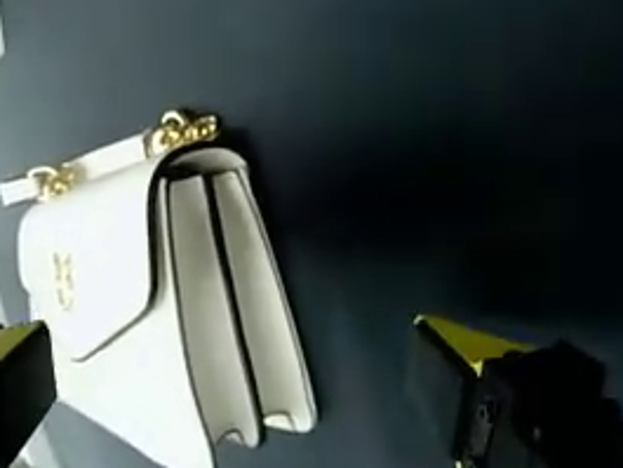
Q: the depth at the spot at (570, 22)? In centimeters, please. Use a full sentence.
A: The z-distance from the camera to the spot at (570, 22) is 11.1 cm.
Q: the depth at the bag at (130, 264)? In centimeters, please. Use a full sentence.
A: The z-distance from the camera to the bag at (130, 264) is 18.0 cm.
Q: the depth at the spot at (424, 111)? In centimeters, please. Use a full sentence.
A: The z-distance from the camera to the spot at (424, 111) is 14.8 cm.
